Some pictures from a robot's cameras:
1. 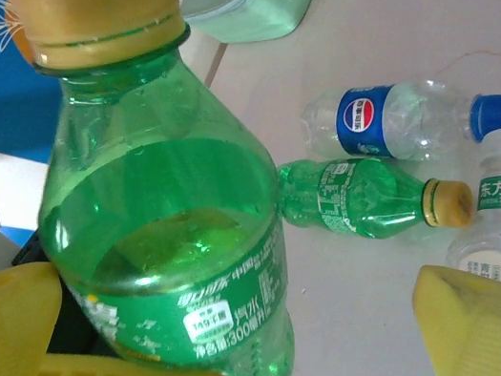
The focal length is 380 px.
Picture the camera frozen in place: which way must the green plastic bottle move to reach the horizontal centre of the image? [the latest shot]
left
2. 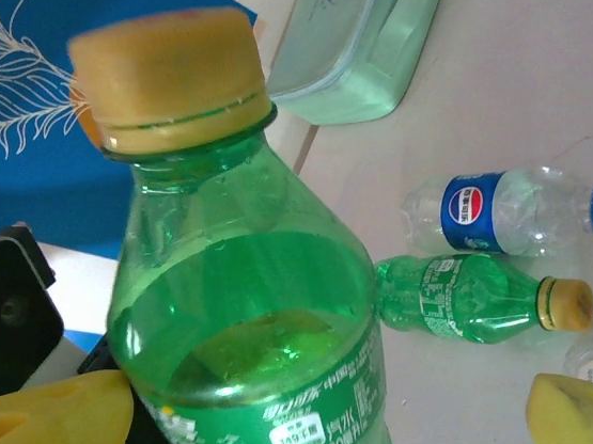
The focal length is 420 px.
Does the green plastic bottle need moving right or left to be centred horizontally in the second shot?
left
